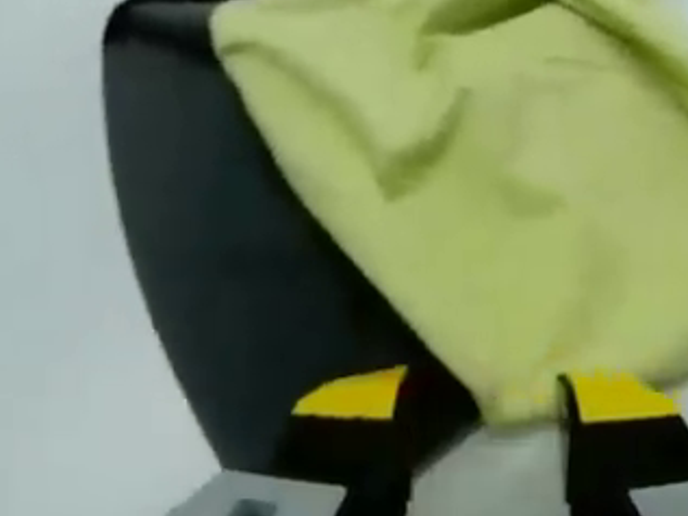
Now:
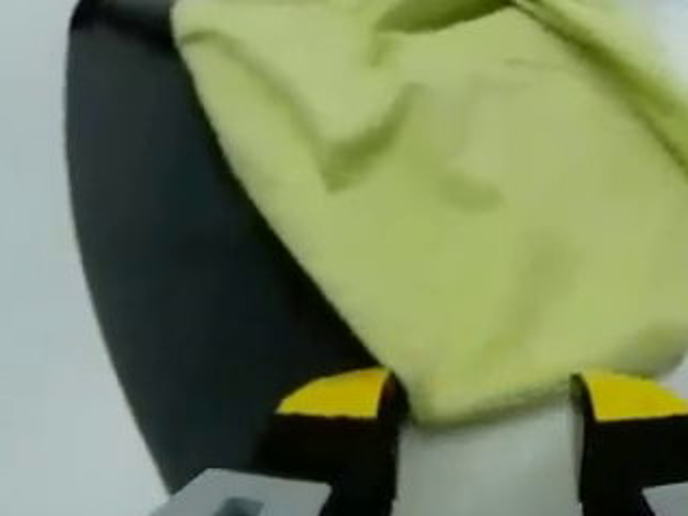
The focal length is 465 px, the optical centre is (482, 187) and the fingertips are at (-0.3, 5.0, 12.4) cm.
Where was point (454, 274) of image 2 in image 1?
[512, 276]
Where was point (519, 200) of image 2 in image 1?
[573, 204]
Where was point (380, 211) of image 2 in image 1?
[439, 219]
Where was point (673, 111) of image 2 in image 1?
out of view
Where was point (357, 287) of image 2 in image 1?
[422, 298]
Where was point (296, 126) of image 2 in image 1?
[348, 136]
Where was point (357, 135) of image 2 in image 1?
[412, 143]
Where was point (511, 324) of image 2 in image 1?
[570, 330]
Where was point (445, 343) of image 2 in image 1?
[509, 352]
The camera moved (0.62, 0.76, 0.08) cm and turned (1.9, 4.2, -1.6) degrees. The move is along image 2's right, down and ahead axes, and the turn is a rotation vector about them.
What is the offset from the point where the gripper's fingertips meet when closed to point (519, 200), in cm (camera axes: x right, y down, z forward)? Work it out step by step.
In image 1: (573, 204)
Lens distortion: small
With the camera's turn undone = (573, 204) rotated by (-1.9, -4.2, 1.6) degrees = (537, 221)
Disparity in y = 221 - 200 = 21 px
Pixels from centre = 221 - 187 = 34 px
Depth = (focal length * move down - pixels from centre * move ahead) / disparity = (465 * 0.76 - 34 * 0.08) / 21 = (353.4 - 2.72) / 21 = 350.68 / 21 = 16.7 cm
Right of the camera = (x - centre x) * depth / focal length = (519 - 482) * 16.7 / 465 = 1.3 cm
Down from the camera = (y - centre y) * depth / focal length = (200 - 187) * 16.7 / 465 = 0.5 cm
From the fingertips = (right, down, depth) - fingertips = (1.3, 0.5, 16.7) - (-0.3, 5.0, 12.4) = (1.6, -4.5, 4.3) cm
Would closing now pinch that exact spot? no
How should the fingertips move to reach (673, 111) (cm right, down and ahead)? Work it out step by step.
In image 1: out of view, so can't triangulate
Depth ~ 21.5 cm
Right of the camera ~ 9.5 cm
Down from the camera ~ -3.8 cm
From the fingertips = (right, down, depth) - fingertips = (9.5, -3.8, 21.5) - (-0.3, 5.0, 12.4) = (9.8, -8.8, 9.1) cm
Would closing now pinch that exact spot? no
